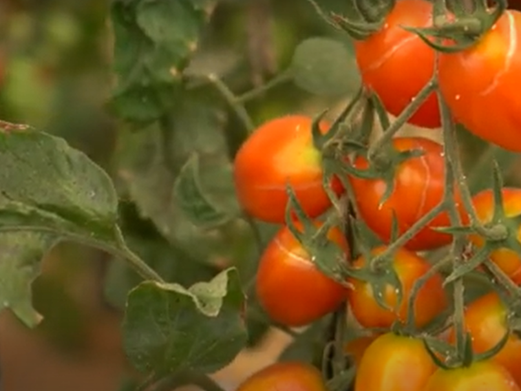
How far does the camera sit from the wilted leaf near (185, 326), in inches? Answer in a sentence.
The z-distance from the camera to the wilted leaf near (185, 326) is 23.0 in.
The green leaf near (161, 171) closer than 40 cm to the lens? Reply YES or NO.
NO
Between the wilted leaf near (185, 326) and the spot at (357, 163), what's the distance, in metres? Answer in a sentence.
The estimated distance from the spot at (357, 163) to the wilted leaf near (185, 326) is 0.093 m.
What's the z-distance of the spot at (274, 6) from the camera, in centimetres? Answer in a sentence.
The distance from the camera to the spot at (274, 6) is 95.5 cm.
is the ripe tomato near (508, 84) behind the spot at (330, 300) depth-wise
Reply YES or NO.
NO
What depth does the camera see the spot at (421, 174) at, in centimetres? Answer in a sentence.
The camera sees the spot at (421, 174) at a depth of 56.5 cm.
